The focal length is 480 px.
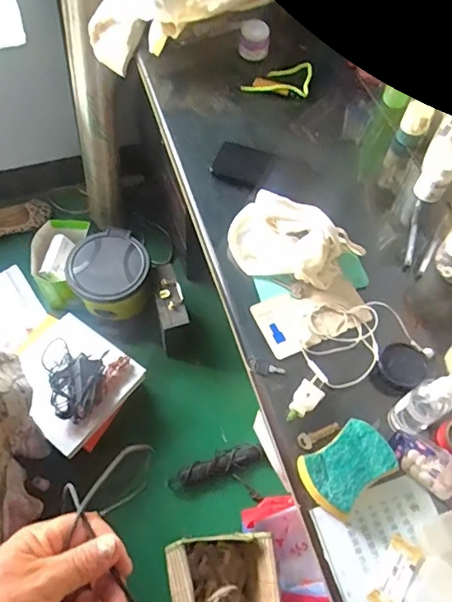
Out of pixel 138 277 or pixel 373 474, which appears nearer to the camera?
pixel 373 474

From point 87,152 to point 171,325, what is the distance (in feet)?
1.885

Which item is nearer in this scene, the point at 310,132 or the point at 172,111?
the point at 172,111

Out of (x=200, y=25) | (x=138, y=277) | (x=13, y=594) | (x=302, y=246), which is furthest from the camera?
(x=138, y=277)

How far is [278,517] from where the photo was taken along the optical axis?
1184 mm

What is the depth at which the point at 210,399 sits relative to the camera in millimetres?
1433

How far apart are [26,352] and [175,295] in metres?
0.436

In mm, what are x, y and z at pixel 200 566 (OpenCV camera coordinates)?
(-65, 661, 1191)

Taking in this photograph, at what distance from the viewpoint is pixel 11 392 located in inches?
36.86

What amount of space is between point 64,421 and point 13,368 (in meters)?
0.253

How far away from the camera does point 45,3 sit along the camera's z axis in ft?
4.103

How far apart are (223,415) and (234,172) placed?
31.84 inches

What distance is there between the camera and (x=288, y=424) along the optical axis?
0.600 m

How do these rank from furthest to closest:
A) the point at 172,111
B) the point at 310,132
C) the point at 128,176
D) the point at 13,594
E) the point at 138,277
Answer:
the point at 128,176 > the point at 138,277 > the point at 310,132 > the point at 172,111 > the point at 13,594

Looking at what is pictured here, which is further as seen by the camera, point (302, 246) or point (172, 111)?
point (172, 111)

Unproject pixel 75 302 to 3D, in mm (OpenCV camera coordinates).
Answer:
(-448, 4, 1420)

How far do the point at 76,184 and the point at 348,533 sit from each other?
4.910ft

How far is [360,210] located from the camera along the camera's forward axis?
1.106m

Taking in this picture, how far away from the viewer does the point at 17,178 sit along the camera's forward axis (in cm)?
165.3

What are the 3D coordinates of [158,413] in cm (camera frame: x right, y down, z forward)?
(-20.3, 34.0, 144.1)

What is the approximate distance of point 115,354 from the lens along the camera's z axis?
4.191 feet

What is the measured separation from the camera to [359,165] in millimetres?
1069

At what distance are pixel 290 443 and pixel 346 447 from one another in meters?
0.069
